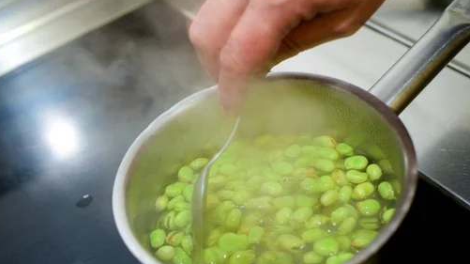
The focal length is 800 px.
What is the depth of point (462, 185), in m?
0.553
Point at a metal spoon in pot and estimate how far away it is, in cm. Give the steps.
Location: (202, 191)
Edges: (196, 245), (237, 116)
Size in pixels = √((237 − 196)² + (245 − 116)²) = 135 px
Actual size ≈ 8.6 cm
Depth = focal length × actual size ÷ size in pixels = 800 × 8.6 ÷ 135 = 51.0 cm
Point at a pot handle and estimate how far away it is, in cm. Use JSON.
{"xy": [441, 44], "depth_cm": 50.4}
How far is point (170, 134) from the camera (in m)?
0.518
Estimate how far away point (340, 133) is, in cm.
54.6
